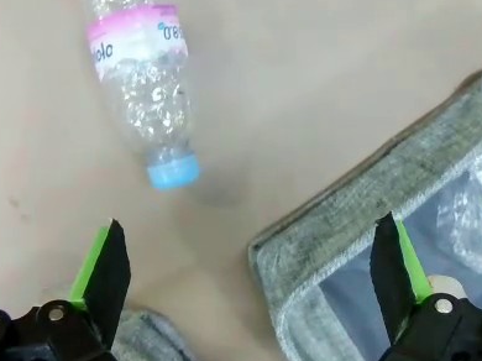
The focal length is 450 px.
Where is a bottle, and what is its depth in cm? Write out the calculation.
Location: (137, 43)
Endpoints: (95, 67), (185, 42)
Size in the image = √((185 - 95)² + (67 - 42)²) = 93 px
Actual size ≈ 5.6 cm
Distance = focal length · actual size / size in the image = 450 · 5.6 / 93 = 27.1 cm
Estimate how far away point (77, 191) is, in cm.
29.8
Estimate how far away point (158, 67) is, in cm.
25.5
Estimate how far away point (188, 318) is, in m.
0.309
